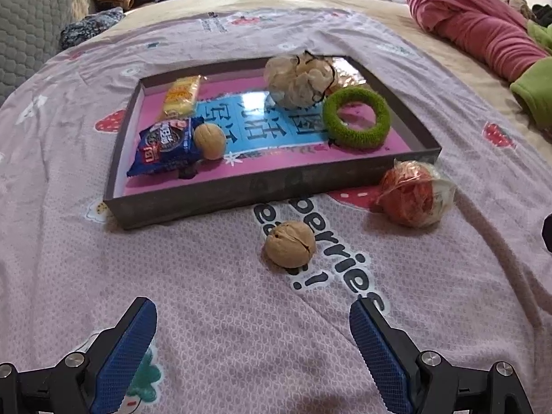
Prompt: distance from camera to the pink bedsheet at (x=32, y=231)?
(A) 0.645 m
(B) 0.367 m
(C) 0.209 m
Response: (C)

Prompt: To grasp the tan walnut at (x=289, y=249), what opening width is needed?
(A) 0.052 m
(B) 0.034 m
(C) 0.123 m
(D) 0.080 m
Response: (B)

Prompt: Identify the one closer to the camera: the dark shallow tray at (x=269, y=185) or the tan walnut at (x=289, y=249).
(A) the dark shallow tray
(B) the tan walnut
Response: (B)

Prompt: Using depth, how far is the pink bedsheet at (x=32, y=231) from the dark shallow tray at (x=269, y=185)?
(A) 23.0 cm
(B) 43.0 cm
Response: (A)

